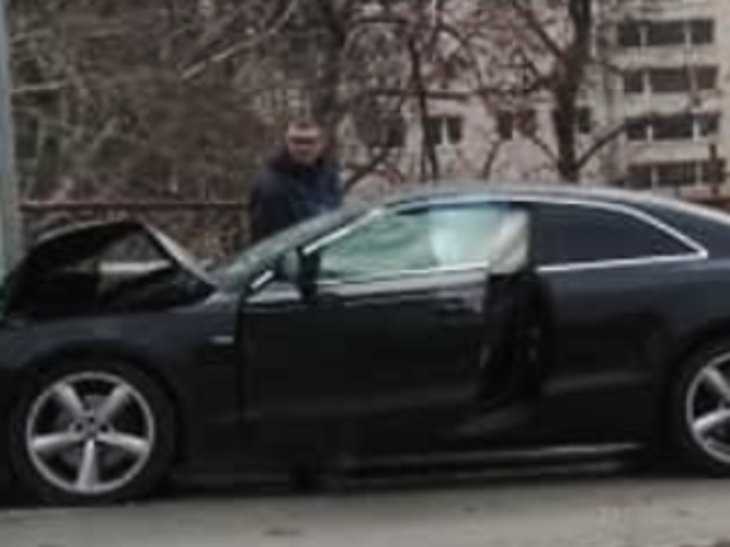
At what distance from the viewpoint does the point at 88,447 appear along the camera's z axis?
9336mm

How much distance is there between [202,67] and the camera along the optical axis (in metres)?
23.5

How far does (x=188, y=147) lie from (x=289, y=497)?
13.0 m

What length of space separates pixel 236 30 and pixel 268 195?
13.6m

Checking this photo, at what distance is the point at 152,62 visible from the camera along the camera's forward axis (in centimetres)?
2306

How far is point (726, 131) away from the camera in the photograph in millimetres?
58732

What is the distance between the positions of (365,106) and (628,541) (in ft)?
70.3

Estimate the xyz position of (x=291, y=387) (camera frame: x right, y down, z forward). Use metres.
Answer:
(-0.34, 0.52, 9.50)

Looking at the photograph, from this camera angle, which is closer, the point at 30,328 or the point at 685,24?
the point at 30,328

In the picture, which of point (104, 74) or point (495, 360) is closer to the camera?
point (495, 360)

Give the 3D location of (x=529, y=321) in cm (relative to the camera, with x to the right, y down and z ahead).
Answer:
(77, 22, 973)

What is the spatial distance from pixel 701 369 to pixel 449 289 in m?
1.31

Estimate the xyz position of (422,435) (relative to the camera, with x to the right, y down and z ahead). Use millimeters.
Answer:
(265, 756, 9675)

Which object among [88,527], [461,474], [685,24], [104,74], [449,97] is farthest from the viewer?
[685,24]

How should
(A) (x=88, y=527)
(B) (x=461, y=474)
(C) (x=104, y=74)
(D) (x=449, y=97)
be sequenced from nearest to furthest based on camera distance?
(A) (x=88, y=527) → (B) (x=461, y=474) → (C) (x=104, y=74) → (D) (x=449, y=97)

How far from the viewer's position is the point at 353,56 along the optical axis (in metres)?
30.1

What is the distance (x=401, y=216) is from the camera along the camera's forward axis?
984cm

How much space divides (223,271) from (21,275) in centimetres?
95

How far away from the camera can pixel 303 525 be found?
898cm

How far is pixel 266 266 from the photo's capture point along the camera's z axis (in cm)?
960

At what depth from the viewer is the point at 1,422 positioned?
9.21 meters

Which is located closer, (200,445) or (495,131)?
(200,445)

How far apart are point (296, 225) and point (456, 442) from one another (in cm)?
175
